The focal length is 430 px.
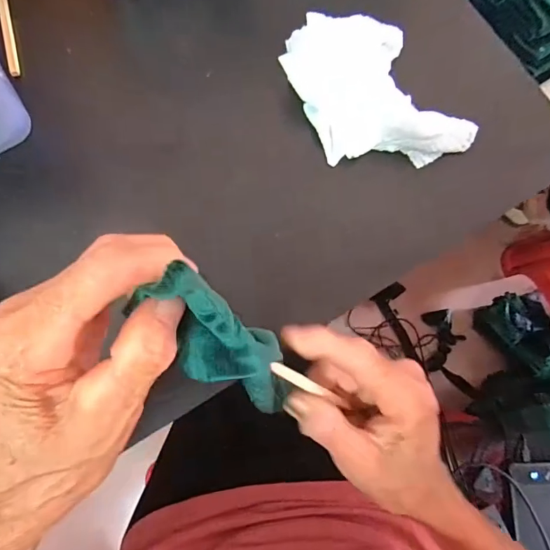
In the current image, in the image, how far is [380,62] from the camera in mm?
309

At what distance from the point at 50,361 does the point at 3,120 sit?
21.6 cm

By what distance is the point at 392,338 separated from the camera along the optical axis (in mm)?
1031

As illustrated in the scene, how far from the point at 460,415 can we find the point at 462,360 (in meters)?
0.368

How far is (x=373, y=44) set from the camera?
12.28 inches

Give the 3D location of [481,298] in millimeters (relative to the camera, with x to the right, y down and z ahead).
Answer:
(524, 59, 1103)

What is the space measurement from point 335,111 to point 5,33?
251mm

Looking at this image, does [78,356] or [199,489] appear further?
[199,489]

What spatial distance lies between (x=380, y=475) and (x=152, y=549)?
0.250 m

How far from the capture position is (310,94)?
0.985ft

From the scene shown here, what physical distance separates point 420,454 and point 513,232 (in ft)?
3.177

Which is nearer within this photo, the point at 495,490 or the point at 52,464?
the point at 52,464

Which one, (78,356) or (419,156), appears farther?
(419,156)

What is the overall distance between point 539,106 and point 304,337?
0.851ft

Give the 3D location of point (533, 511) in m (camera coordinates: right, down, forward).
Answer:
(0.359, 0.329, 0.607)

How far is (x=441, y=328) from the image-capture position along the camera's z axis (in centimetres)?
100.4

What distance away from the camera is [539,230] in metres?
0.989

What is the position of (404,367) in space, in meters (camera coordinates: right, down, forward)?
(0.070, 0.050, 0.236)

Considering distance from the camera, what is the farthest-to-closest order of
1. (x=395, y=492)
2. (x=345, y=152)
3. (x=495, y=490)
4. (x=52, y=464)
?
(x=495, y=490) > (x=345, y=152) > (x=395, y=492) > (x=52, y=464)

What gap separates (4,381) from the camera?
0.461ft

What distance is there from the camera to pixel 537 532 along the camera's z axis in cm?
59.9

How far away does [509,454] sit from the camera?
649 mm

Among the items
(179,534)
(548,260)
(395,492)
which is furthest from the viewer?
(548,260)
